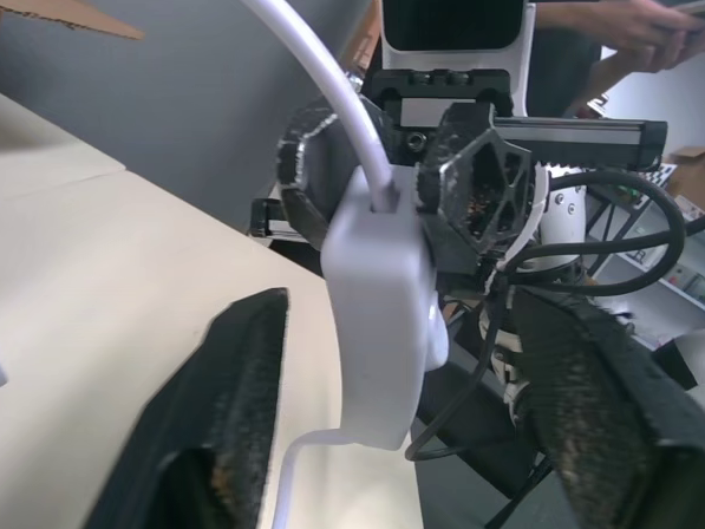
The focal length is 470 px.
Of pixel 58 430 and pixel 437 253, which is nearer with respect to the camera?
pixel 437 253

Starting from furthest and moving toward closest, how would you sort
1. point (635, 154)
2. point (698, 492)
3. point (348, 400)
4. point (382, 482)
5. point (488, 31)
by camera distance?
point (382, 482) > point (488, 31) > point (635, 154) > point (348, 400) > point (698, 492)

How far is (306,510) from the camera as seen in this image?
0.919 feet

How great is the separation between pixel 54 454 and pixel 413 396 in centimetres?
22.4

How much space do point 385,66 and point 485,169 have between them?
85mm

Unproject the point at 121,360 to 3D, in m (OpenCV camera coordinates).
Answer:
(-0.151, 0.063, 0.307)

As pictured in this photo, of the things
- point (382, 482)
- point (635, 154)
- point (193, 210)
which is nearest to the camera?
point (635, 154)

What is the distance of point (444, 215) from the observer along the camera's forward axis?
0.07 meters

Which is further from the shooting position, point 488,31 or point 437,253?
point 488,31

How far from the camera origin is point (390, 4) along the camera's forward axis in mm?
132

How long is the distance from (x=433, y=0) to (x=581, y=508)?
0.425ft

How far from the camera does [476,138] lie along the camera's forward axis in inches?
2.98

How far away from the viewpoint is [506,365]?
34.7 cm

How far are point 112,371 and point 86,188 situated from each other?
0.28m

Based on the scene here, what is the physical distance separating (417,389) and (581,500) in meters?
0.03

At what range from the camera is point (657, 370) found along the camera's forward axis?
67 mm

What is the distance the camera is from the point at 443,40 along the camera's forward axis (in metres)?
0.14

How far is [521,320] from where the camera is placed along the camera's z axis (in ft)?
0.33

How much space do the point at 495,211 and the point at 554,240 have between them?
0.24 meters

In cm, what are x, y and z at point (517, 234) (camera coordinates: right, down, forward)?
(3.2, -0.6, 9.0)

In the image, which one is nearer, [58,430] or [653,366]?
[653,366]

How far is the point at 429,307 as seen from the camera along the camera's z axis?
0.251ft

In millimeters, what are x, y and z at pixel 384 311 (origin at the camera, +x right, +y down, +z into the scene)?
(5, 7, 73)
